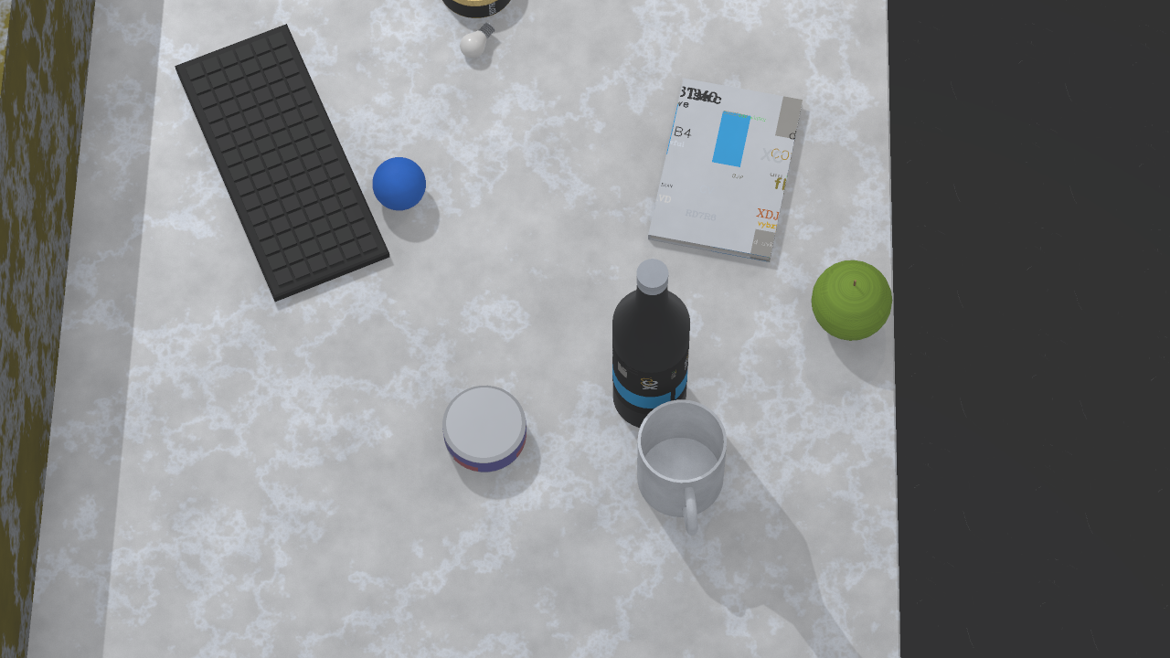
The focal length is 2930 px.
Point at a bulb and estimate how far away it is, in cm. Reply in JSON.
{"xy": [476, 41], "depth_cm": 315.9}
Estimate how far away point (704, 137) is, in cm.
312.5
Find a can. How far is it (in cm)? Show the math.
Location: (484, 429)
Edge pixels: (484, 386), (484, 472)
Span in the image = 472 - 386 = 86 px
True span ~ 8.9 cm
Distance from the camera = focal length * true span / span in the image = 2930 * 8.9 / 86 = 303.2 cm
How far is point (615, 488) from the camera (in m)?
2.979
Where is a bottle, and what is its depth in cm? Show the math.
Location: (649, 345)
Edge pixels: (612, 343), (688, 343)
Span in the image = 688 - 612 = 76 px
True span ~ 7.4 cm
Distance from the camera = focal length * true span / span in the image = 2930 * 7.4 / 76 = 285.3 cm
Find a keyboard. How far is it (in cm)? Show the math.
Location: (281, 163)
Edge pixels: (226, 185), (338, 137)
Span in the image = sqrt((338 - 226)**2 + (185 - 137)**2) = 122 px
True span ~ 13.0 cm
Distance from the camera = focal length * true span / span in the image = 2930 * 13.0 / 122 = 312.2 cm
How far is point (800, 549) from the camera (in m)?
2.951
